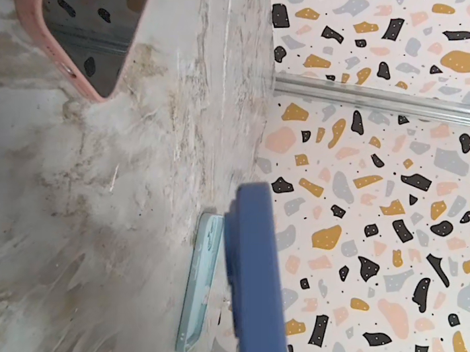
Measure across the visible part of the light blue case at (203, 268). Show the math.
Actual size ≈ 14.9 cm
Opposite edges: (189, 349), (213, 214)
Size in pixels = √((213 − 189)² + (349 − 214)²) = 137 px
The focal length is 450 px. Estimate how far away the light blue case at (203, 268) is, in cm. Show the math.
Depth = focal length × actual size ÷ size in pixels = 450 × 14.9 ÷ 137 = 48.9 cm
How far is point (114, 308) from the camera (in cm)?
31.4
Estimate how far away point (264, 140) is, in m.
0.89
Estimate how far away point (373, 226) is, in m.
0.84
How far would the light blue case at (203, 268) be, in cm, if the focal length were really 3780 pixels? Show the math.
Depth = focal length × actual size ÷ size in pixels = 3780 × 14.9 ÷ 137 = 411.1 cm
